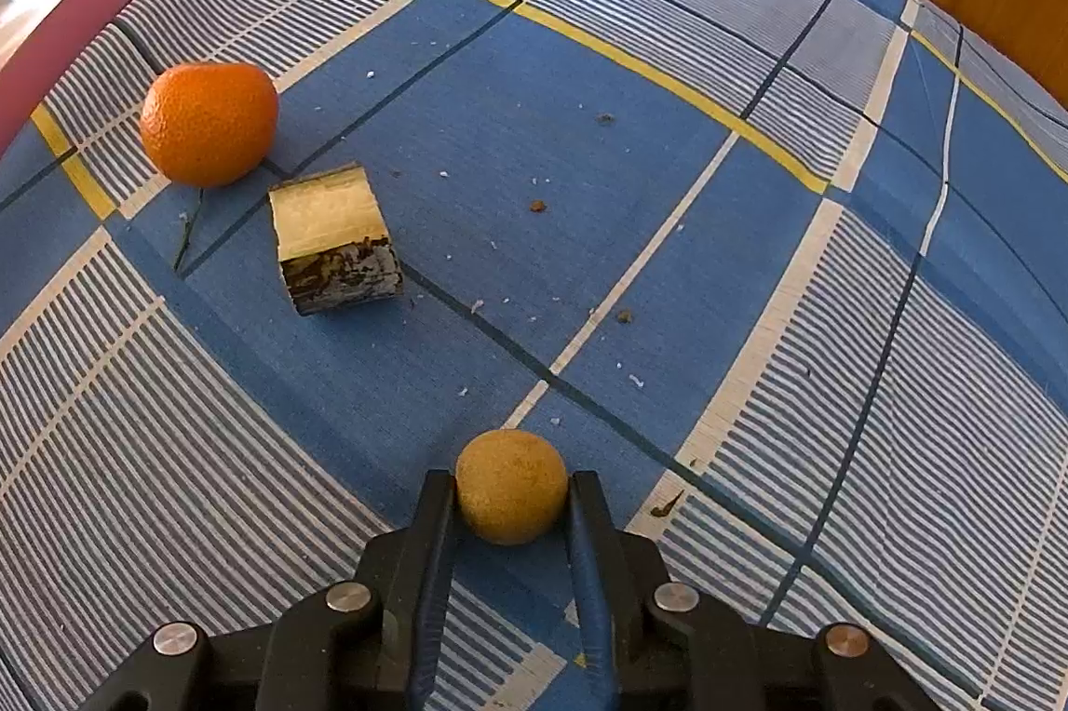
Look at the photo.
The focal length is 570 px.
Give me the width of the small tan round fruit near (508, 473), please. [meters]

0.022

